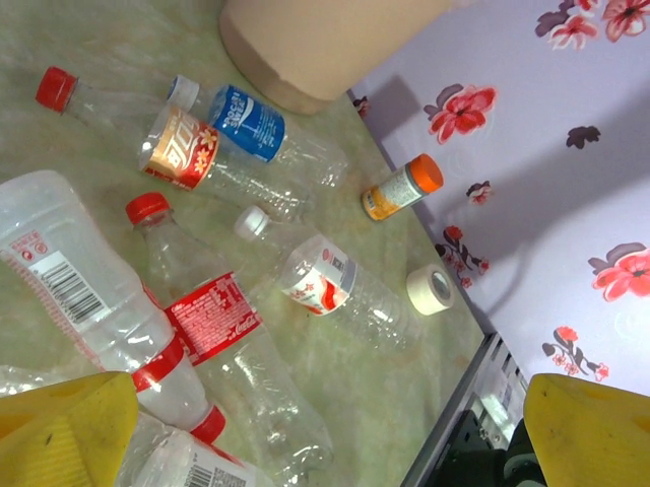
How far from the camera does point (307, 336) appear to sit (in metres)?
0.40

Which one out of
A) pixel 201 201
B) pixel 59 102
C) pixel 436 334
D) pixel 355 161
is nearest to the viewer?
pixel 59 102

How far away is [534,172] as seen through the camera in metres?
0.62

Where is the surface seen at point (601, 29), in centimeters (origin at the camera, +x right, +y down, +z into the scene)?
(37.6, -29.0, 53.7)

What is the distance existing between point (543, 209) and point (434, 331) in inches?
10.54

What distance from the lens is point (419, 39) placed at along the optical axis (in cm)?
66.8

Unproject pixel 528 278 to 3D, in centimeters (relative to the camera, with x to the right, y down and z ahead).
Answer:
(34.2, 5.9, 66.8)

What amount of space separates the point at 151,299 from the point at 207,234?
0.394ft

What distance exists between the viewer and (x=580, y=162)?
0.59 metres

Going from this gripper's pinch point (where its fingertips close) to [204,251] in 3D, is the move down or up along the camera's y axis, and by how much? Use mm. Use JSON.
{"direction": "up", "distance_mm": 24}

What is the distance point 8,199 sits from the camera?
21.7 cm

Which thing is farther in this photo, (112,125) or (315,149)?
(315,149)

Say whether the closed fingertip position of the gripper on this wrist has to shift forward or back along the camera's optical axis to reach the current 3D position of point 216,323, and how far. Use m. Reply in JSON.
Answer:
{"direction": "forward", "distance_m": 0.179}

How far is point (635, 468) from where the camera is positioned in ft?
0.20

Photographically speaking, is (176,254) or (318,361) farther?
(318,361)

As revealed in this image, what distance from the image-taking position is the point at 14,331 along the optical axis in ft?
0.80

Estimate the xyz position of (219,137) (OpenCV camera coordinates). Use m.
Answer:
(-0.092, -0.093, 0.349)

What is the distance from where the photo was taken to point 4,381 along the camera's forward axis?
0.23m

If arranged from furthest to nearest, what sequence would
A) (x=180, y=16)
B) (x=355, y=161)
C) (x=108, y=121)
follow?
1. (x=355, y=161)
2. (x=180, y=16)
3. (x=108, y=121)

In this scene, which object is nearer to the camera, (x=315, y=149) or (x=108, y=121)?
(x=108, y=121)

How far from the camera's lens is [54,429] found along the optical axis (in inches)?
2.69

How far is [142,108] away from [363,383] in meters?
0.34

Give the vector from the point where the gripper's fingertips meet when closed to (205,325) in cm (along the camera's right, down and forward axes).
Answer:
(-8.3, 2.6, 17.8)

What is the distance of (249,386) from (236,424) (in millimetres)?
53

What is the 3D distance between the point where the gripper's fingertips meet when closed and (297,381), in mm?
297

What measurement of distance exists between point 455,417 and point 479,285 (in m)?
0.27

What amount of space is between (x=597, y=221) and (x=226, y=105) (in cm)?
55.5
